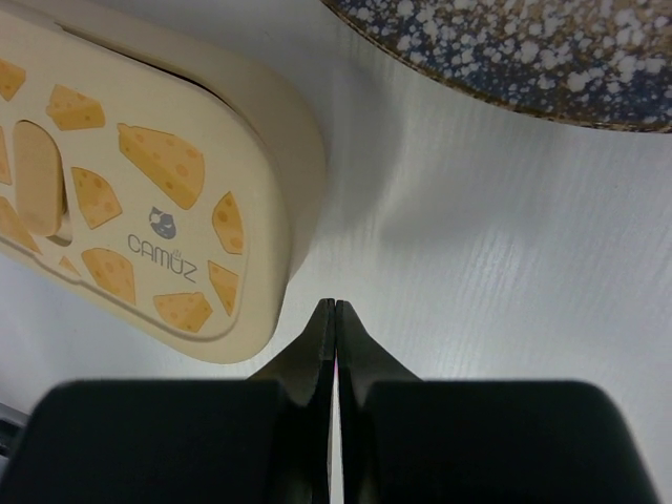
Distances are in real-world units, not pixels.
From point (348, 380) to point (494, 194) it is 9.1 centimetres.
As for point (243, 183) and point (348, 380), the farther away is point (243, 183).
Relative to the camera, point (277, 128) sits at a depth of 11.9 centimetres.
